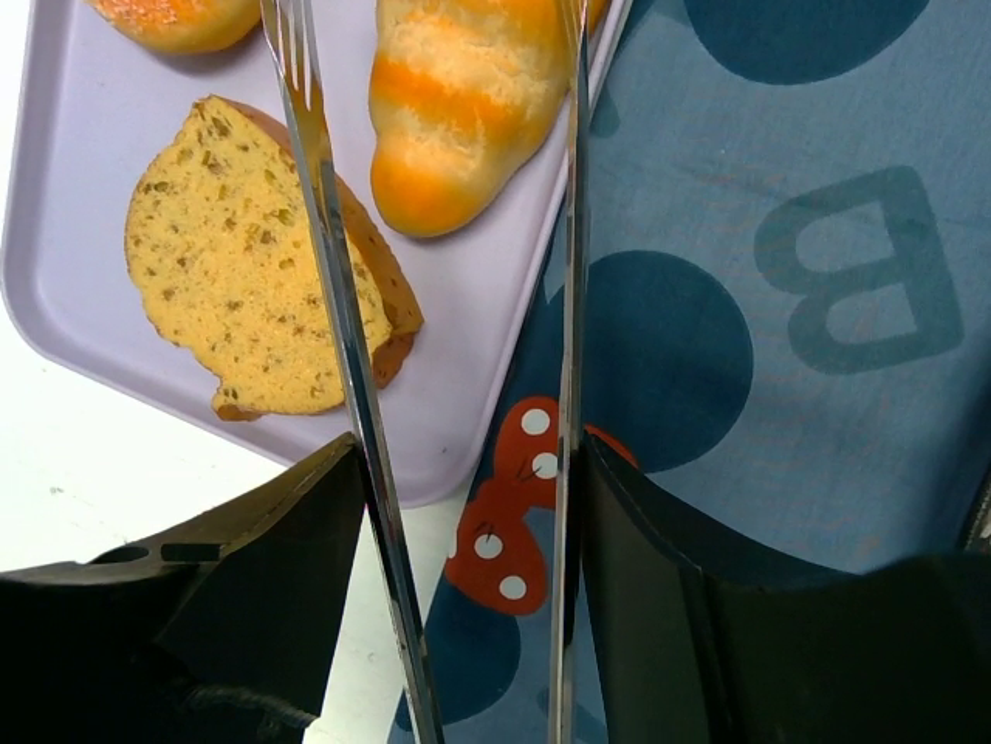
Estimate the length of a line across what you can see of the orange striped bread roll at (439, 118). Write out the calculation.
Physical size ≈ 5.5 cm
Endpoints: (372, 118), (555, 118)
Apparent size = 555 − 372 = 183 px
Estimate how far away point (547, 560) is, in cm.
21.2
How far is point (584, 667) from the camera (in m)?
0.213
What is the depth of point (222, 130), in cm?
20.0
